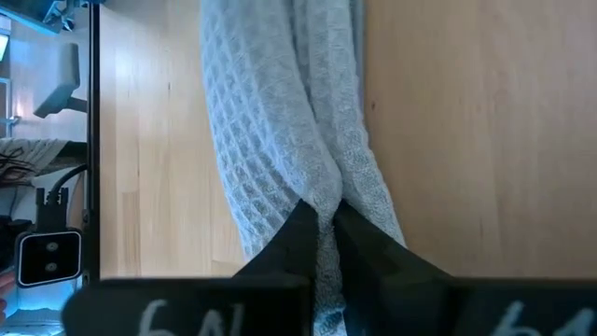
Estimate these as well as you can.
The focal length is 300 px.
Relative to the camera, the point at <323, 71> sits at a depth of 113 millimeters.
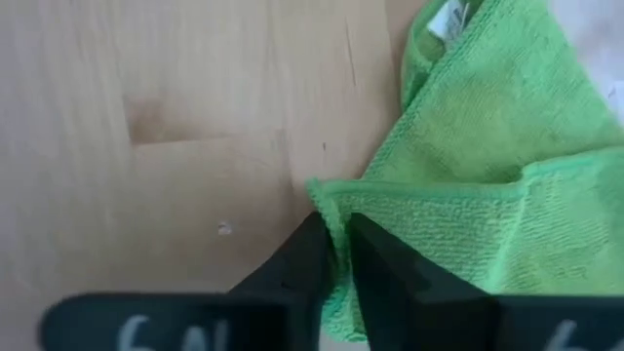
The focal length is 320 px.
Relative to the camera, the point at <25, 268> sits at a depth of 83 millimeters.
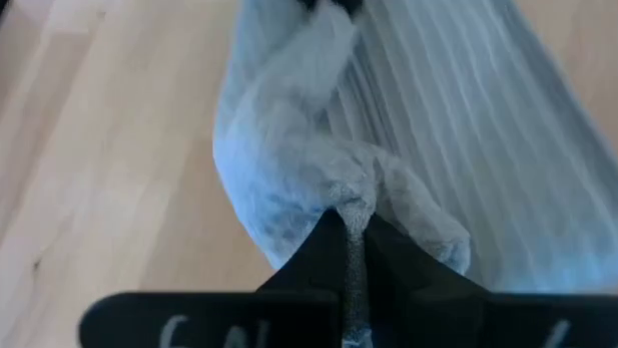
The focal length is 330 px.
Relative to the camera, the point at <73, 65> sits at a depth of 183 millimeters.
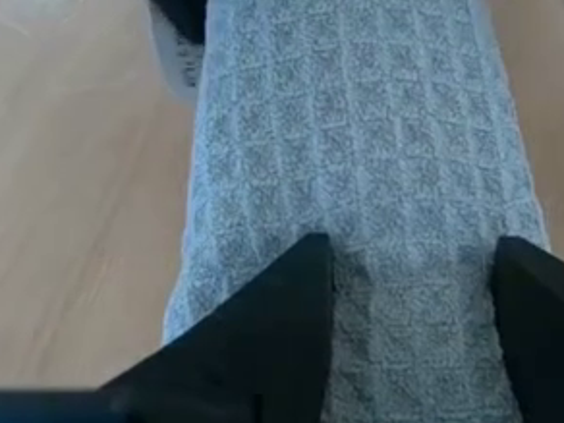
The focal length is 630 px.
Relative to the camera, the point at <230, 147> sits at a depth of 111 millimeters.
